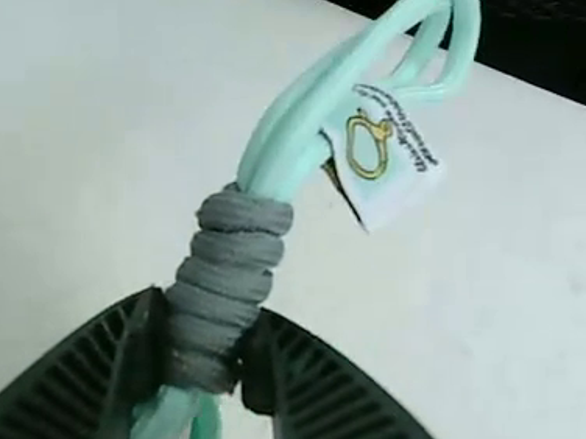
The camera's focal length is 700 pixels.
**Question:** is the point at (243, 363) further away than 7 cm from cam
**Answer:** yes

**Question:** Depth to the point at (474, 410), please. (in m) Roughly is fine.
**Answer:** 0.36 m

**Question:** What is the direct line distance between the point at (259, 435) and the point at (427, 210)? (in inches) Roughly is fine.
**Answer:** 6 in

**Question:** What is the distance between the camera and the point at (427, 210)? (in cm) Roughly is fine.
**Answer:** 41 cm

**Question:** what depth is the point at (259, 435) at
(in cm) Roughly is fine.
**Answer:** 33 cm

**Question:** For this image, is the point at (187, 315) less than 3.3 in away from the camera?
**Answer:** no

